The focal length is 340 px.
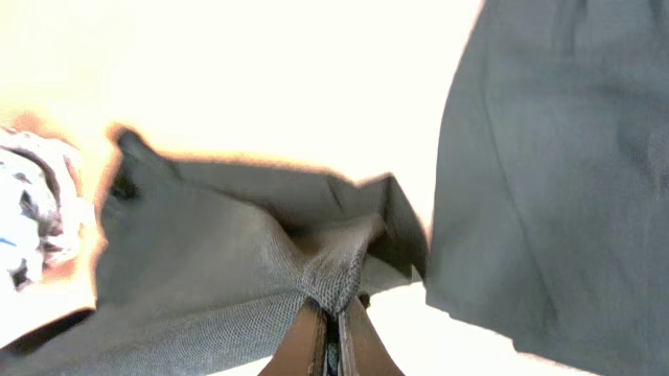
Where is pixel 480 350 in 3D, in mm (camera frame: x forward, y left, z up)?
(343, -152, -167)

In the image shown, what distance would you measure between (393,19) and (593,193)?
26.2cm

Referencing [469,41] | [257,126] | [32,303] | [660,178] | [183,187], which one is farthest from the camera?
[32,303]

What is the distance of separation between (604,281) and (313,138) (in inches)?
12.70

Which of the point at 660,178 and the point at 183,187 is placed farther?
the point at 183,187

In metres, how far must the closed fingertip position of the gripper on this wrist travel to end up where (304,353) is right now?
0.04

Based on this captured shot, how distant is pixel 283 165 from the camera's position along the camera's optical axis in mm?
434

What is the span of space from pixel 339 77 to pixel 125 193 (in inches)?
15.77

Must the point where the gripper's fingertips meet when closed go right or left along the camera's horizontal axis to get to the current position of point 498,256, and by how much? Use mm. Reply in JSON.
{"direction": "right", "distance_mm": 164}

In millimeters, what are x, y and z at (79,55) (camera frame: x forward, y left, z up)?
(577, 432, 225)

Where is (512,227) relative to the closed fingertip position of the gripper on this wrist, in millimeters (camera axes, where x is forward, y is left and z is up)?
(231, -175, -4)

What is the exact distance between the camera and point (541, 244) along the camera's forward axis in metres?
0.31

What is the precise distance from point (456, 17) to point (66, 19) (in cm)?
56.4

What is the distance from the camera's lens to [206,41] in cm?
48.4

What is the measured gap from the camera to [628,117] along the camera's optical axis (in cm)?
28.2

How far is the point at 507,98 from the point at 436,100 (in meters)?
0.07

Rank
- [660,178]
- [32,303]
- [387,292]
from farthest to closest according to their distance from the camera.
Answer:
[32,303], [387,292], [660,178]

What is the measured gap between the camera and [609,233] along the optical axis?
11.46 inches

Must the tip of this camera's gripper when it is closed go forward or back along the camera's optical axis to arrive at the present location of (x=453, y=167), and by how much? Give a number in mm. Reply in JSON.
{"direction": "forward", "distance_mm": 254}

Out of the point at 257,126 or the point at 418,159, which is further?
the point at 257,126

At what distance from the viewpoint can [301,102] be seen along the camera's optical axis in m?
0.42

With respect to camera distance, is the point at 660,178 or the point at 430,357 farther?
the point at 430,357

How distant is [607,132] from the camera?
0.29 m

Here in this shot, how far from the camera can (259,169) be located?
447 millimetres

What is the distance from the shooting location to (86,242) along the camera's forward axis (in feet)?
2.00

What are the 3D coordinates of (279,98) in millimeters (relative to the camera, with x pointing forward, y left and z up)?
(435, 67, 113)

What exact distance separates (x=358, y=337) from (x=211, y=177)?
45.2 cm
